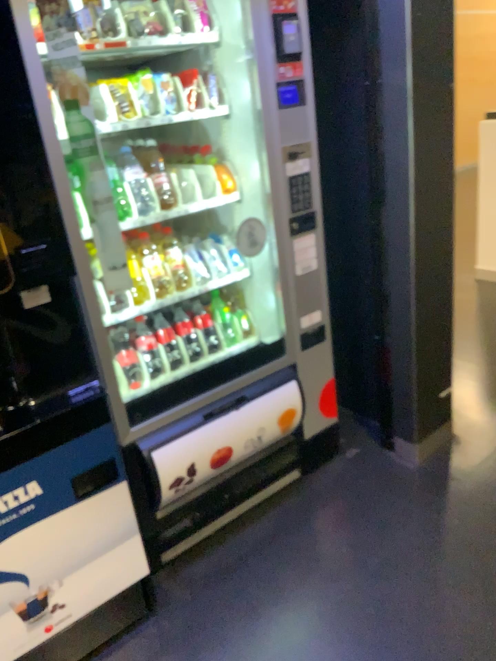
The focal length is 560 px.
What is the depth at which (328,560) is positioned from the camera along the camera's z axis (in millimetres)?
1786

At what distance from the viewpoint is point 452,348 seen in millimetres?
3021

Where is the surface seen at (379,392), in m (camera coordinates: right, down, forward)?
(0.55, 0.28, 2.28)

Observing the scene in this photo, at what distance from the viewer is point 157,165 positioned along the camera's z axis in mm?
1781

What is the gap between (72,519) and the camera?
1429 millimetres

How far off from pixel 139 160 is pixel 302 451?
4.11ft

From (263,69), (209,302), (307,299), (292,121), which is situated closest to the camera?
(263,69)

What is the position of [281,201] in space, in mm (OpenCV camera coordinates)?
(113, -396, 1804)

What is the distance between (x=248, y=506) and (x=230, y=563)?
0.78 feet

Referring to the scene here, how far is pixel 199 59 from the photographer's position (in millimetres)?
1902

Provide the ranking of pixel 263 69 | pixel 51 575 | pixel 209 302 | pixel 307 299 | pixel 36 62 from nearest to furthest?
pixel 36 62 < pixel 51 575 < pixel 263 69 < pixel 307 299 < pixel 209 302

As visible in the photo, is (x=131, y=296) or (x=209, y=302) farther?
(x=209, y=302)

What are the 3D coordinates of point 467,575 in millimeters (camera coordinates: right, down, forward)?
(664, 760, 1672)

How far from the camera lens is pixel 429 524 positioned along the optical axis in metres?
1.88

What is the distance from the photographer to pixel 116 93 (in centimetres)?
162

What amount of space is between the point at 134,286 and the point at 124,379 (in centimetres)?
31

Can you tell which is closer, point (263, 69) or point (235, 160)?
point (263, 69)

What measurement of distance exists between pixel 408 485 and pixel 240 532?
2.13 feet

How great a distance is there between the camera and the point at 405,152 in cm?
178

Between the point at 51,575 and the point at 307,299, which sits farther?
the point at 307,299

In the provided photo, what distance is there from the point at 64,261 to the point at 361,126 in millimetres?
1225

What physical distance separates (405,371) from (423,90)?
0.95 m

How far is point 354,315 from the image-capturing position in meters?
2.33
